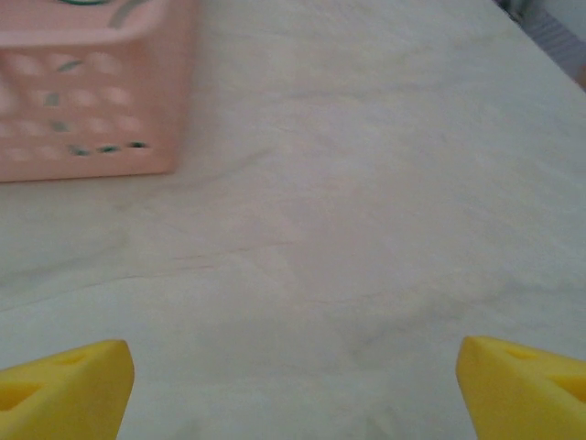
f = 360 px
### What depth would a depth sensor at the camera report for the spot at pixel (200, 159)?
Its depth is about 21.2 centimeters.

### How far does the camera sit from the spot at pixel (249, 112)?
Somewhere near 24.1 centimeters.

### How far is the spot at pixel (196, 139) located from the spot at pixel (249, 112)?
4.2 centimeters or so.

